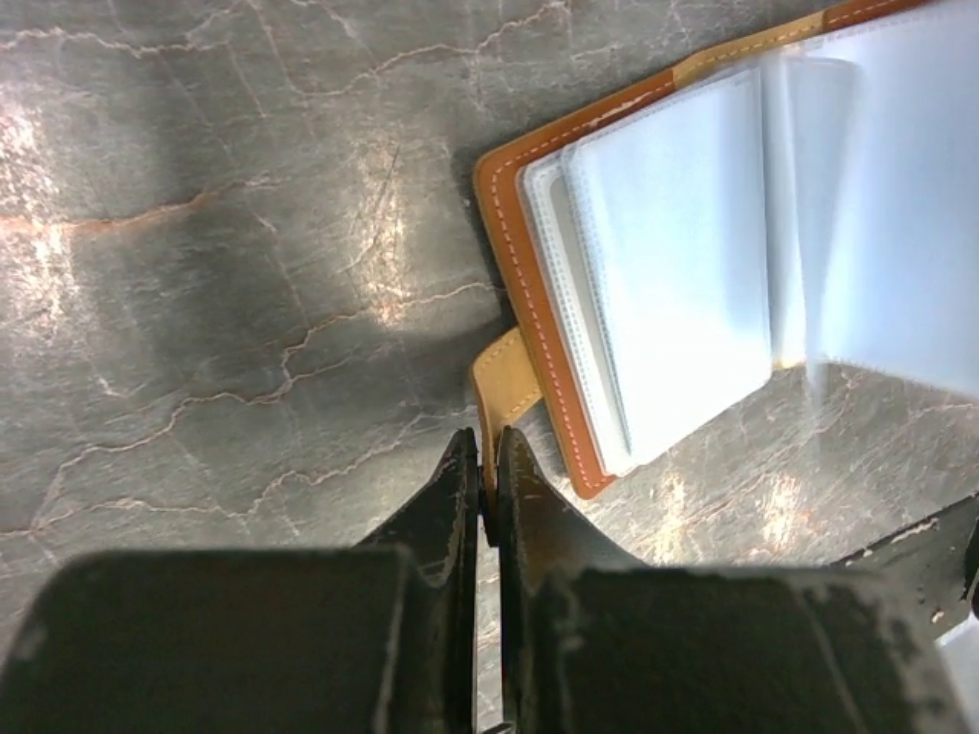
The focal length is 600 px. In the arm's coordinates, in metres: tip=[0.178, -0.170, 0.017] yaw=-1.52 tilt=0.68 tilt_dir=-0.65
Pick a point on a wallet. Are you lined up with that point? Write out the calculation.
Wallet: at (759, 210)
Going straight down, the gripper lands at: (471, 430)
Error right in the image ≈ 0.079 m
Error up in the image ≈ 0.054 m
Image right, in the arm's axes = (cos(yaw), sin(yaw)) = (cos(-1.52), sin(-1.52)) = (0.051, -0.999)
Image up, in the arm's axes = (-sin(yaw), cos(yaw)) = (0.999, 0.051)
Move = error right * image right + error up * image up = 0.079 * (0.051, -0.999) + 0.054 * (0.999, 0.051) = (0.058, -0.076) m
Goal = tip + move = (0.178, -0.170) + (0.058, -0.076) = (0.236, -0.246) m
Length of the move = sqrt(0.058^2 + (-0.076)^2) = 0.096 m
Lined up (within 0.02 m)? 0.096 >= 0.02, so no
